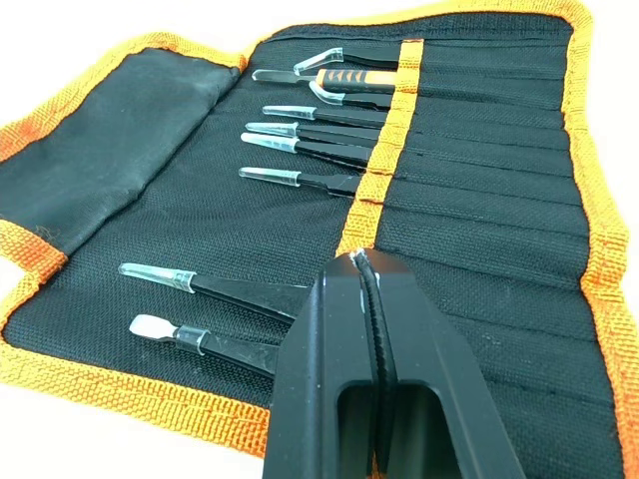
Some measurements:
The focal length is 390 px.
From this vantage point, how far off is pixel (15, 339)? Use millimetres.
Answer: ~114 millimetres.
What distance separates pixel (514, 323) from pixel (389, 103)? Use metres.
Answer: ~0.109 metres.
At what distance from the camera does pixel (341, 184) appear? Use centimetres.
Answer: ~13.8 centimetres.
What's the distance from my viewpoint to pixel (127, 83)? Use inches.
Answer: ~7.2 inches.
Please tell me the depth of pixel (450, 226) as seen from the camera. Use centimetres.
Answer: ~11.7 centimetres.
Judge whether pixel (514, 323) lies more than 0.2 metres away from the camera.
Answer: No.
